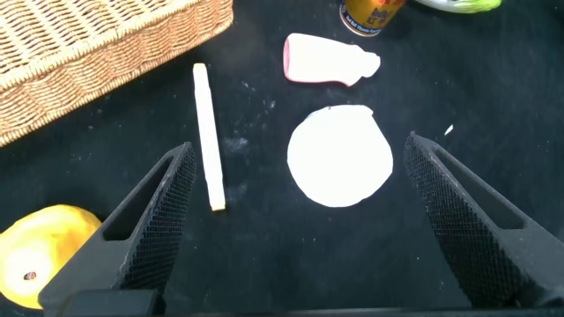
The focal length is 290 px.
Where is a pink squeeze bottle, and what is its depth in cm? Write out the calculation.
Pixel: (326, 59)
Edges: (328, 82), (333, 40)
Span in pixels = √((333 − 328)² + (82 − 40)²) = 42 px
Physical span ≈ 5.0 cm
Distance = focal length × physical span / span in pixels = 290 × 5.0 / 42 = 34.5 cm
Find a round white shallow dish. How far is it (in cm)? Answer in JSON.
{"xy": [340, 155], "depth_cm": 28.1}
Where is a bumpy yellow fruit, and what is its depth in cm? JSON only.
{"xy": [44, 255], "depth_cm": 16.3}
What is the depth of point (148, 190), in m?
0.090
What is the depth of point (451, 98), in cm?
38.5
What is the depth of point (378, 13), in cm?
34.2
